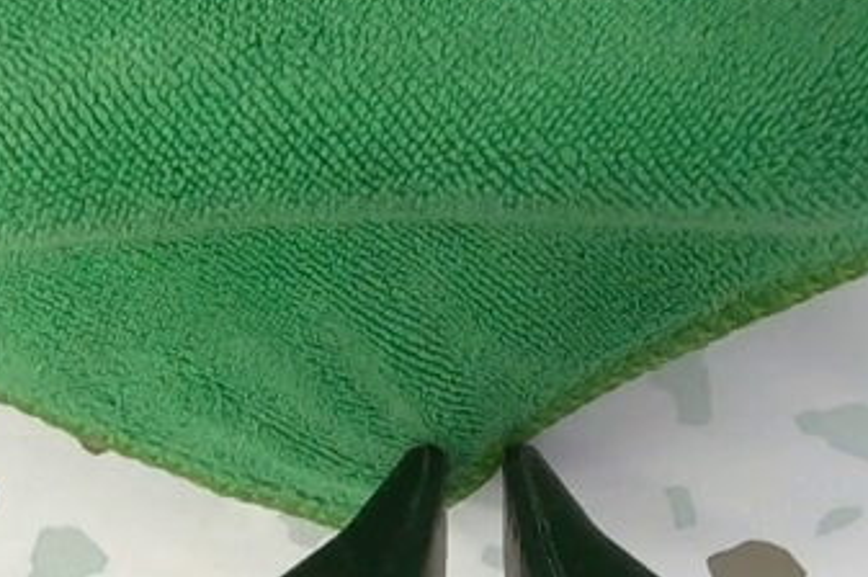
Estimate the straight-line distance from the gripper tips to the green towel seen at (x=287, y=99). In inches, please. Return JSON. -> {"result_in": 2.6}
